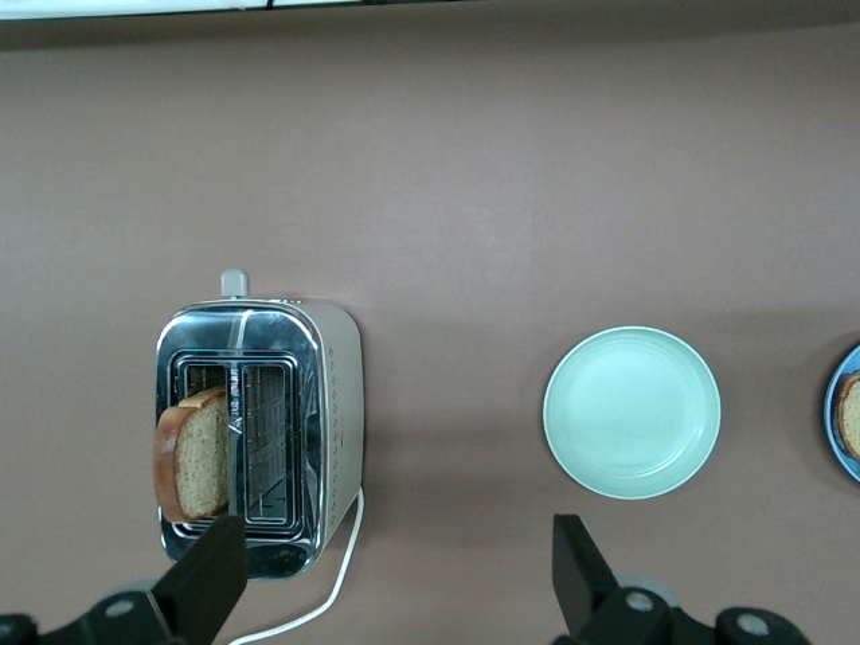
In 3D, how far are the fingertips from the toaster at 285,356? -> 30.8 centimetres
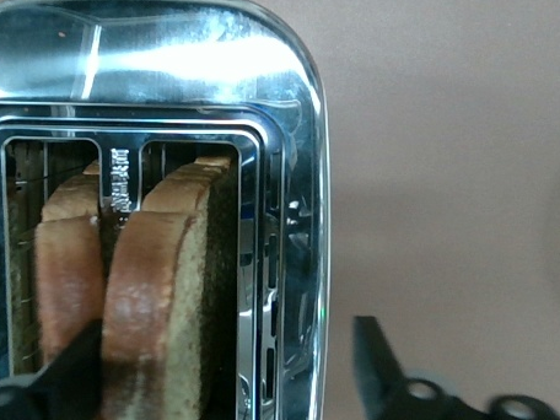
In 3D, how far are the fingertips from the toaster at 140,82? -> 9.2 centimetres
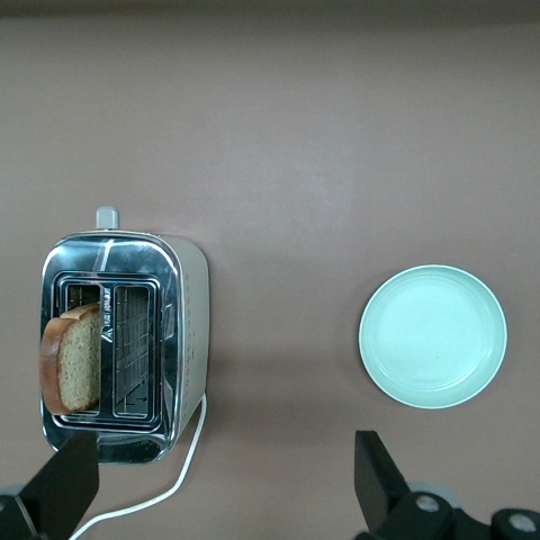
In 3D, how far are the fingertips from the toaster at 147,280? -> 30.7 centimetres
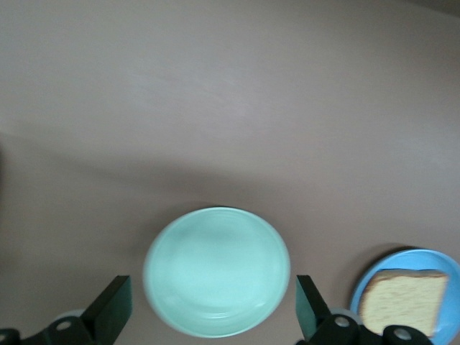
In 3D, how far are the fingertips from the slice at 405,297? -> 41.2 centimetres
